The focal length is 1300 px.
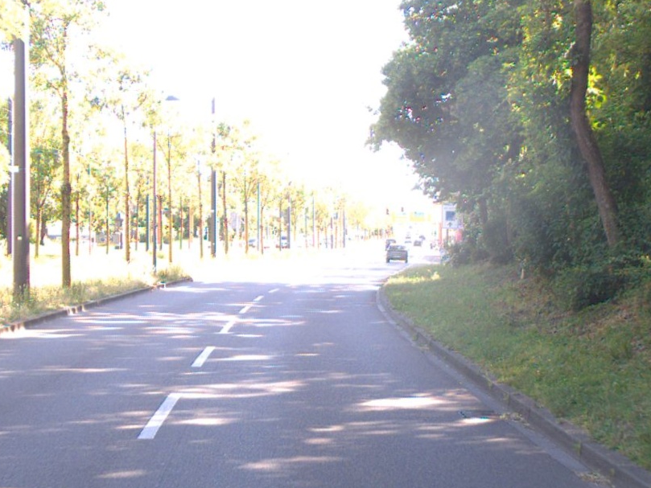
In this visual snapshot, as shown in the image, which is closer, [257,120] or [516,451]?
[516,451]

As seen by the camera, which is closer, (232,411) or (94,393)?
(232,411)

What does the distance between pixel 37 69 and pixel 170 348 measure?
13333 mm

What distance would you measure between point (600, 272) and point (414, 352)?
286 cm

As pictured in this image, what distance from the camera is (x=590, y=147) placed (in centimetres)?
1888

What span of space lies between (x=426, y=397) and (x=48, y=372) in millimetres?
4544

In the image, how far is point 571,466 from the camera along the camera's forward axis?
9.25 meters

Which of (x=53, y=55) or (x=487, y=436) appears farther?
(x=53, y=55)

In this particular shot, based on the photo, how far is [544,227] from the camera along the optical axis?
67.6ft

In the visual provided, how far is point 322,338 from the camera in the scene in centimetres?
2097

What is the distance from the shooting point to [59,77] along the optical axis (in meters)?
33.1

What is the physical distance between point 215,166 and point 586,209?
4081cm

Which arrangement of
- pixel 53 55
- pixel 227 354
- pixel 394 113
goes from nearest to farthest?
1. pixel 227 354
2. pixel 53 55
3. pixel 394 113

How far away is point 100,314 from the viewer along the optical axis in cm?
2604

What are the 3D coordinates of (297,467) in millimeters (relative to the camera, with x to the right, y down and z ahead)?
(-198, 1471, 8973)

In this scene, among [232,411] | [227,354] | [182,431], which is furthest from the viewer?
[227,354]

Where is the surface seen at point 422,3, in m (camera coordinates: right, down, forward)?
(2.90, -6.88, 39.10)

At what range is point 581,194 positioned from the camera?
2022cm

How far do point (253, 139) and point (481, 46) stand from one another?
33590mm

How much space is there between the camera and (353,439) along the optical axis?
33.8 feet

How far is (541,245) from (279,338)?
4366 millimetres

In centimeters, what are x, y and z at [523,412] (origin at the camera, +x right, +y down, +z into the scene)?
(182, 149, 1203)

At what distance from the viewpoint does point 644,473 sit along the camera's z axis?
326 inches
